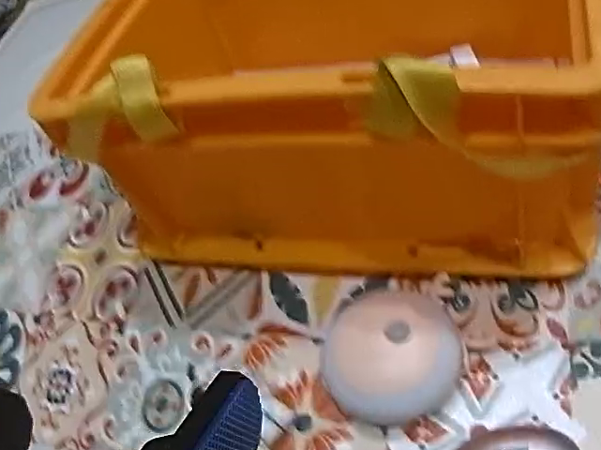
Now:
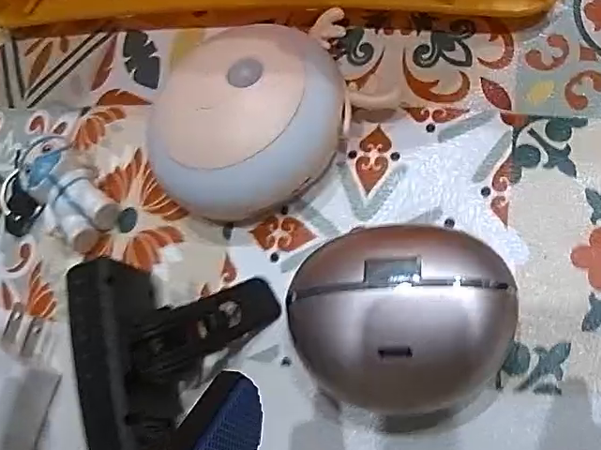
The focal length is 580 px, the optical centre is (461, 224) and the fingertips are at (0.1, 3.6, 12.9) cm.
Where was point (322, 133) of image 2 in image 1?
[452, 370]
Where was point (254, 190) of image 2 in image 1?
[409, 408]
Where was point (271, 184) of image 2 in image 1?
[422, 404]
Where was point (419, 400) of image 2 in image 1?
out of view
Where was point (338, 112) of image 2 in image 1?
[460, 353]
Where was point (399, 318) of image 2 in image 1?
out of view
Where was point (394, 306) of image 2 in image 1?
out of view
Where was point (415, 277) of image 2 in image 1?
out of view
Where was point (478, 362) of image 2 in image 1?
out of view
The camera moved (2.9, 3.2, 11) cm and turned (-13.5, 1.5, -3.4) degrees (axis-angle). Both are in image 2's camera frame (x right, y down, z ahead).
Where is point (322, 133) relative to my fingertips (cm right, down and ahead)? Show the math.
Same point in image 1: (452, 370)
Lens distortion: small
Without the rotation = (452, 370) rotated by (13.5, -1.5, 3.4) degrees = (433, 229)
Shift in x = 433 - 322 = 111 px
Pixels from centre = 433 - 461 = -28 px
Depth = (focal length * move right - pixels from centre * move ahead) / shift = (580 * 2.9 - (-28) * 11) / 111 = (1682 - (-308)) / 111 = 1990 / 111 = 17.9 cm
Right of the camera = (x - centre x) * depth / focal length = (322 - 461) * 17.9 / 580 = -4.3 cm
Down from the camera = (y - centre y) * depth / focal length = (133 - 224) * 17.9 / 580 = -2.8 cm
Offset = (right, down, depth) - fingertips = (-4.3, -2.8, 17.9) - (0.1, 3.6, 12.9) = (-4.4, -6.4, 5.0) cm
Between the fingers? no
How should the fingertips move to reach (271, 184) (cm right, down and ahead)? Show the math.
Same point in image 1: (422, 404)
Lens distortion: small
Without the rotation = (422, 404) rotated by (13.5, -1.5, 3.4) degrees = (402, 259)
Shift in x = 402 - 271 = 131 px
Pixels from centre = 402 - 461 = -59 px
Depth = (focal length * move right - pixels from centre * move ahead) / shift = (580 * 2.9 - (-59) * 11) / 131 = (1682 - (-649)) / 131 = 2331 / 131 = 17.8 cm
Right of the camera ≈ -6.1 cm
Down from the camera ≈ -1.3 cm
Offset = (right, down, depth) - fingertips = (-6.1, -1.3, 17.8) - (0.1, 3.6, 12.9) = (-6.2, -4.9, 4.9) cm
Between the fingers? no
